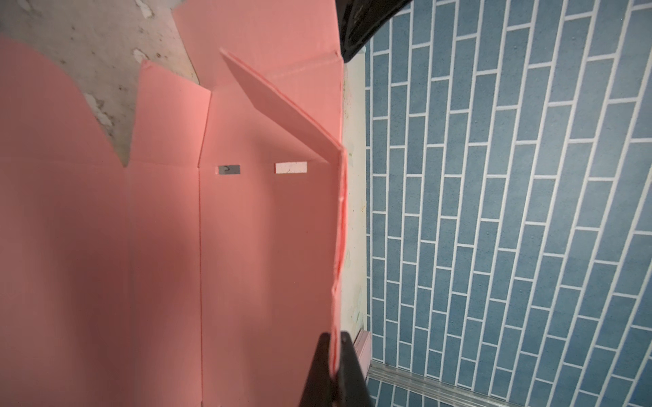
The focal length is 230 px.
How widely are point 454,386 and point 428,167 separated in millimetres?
598

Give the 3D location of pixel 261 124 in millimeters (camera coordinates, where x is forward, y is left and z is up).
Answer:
(123, 38, 44)

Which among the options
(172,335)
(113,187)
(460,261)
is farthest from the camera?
(460,261)

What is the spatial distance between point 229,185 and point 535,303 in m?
0.69

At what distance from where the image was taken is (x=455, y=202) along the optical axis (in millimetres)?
530

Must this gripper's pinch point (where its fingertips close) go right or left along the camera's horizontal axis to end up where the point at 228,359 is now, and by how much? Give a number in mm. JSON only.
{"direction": "left", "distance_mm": 61}

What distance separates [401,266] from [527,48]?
1.614 feet

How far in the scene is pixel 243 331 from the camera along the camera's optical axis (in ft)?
0.43

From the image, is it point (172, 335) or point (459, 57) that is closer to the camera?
point (172, 335)

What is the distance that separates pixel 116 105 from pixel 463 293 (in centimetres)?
68.6

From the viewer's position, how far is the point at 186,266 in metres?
0.14

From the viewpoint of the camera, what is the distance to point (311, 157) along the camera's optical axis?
0.359ft

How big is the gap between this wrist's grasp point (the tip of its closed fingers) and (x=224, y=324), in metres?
0.08

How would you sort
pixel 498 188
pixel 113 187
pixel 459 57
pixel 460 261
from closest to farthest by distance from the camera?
pixel 113 187 → pixel 459 57 → pixel 498 188 → pixel 460 261

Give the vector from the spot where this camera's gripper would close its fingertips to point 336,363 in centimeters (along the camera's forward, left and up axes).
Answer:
(-1.9, -0.2, 0.5)

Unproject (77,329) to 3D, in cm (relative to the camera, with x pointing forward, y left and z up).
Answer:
(9.2, 10.2, -4.4)

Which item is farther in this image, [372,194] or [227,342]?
[372,194]

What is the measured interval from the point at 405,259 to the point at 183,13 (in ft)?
1.97

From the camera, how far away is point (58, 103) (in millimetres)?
87

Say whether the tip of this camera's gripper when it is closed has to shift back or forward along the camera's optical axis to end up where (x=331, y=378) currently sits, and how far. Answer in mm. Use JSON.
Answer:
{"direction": "back", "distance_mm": 22}

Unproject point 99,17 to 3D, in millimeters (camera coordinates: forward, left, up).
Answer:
(100, 100, 79)

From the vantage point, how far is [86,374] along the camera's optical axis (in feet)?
0.31

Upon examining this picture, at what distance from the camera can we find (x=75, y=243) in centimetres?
9.1

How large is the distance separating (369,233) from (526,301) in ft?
1.27

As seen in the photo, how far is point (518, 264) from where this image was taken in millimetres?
519

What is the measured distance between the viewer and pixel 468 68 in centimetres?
45.6

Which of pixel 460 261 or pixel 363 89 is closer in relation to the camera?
pixel 363 89
